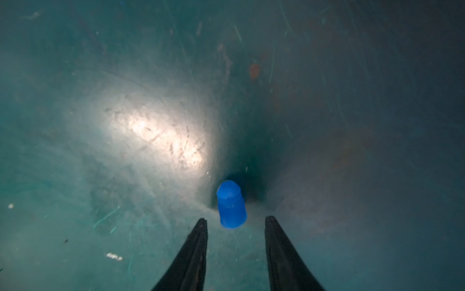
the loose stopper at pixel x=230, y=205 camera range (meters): 0.089
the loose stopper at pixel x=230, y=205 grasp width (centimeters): 1.5
